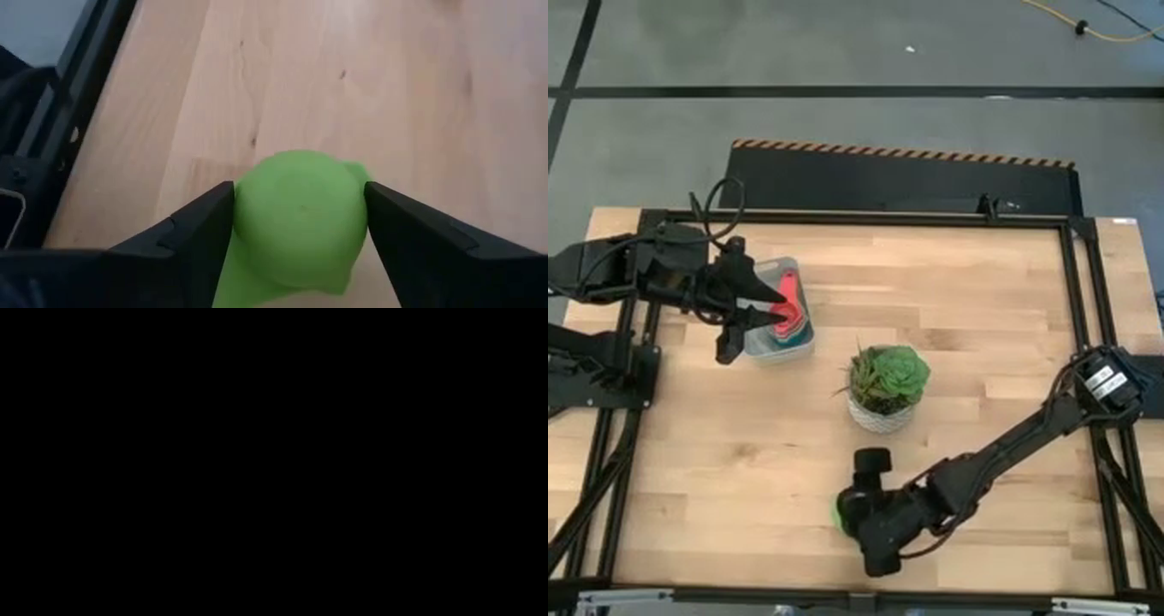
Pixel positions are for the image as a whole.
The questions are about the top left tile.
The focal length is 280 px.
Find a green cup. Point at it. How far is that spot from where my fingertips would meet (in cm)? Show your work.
Where the fingertips would meet: at (299, 200), depth: about 10.9 cm
Green cup: at (299, 216), depth: about 9.3 cm
Forward = object depth - fingertip depth = 9.3 - 10.9 = -1.6 cm
Right of the fingertips: about -0.1 cm
Down from the fingertips: about 0.3 cm
Straight-line distance = sqrt(forward^2 + right^2 + down^2) = sqrt((-1.6)^2 + (-0.1)^2 + 0.3^2) = 1.6 cm
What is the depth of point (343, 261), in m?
0.094
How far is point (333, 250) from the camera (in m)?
0.092
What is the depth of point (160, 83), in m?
0.167
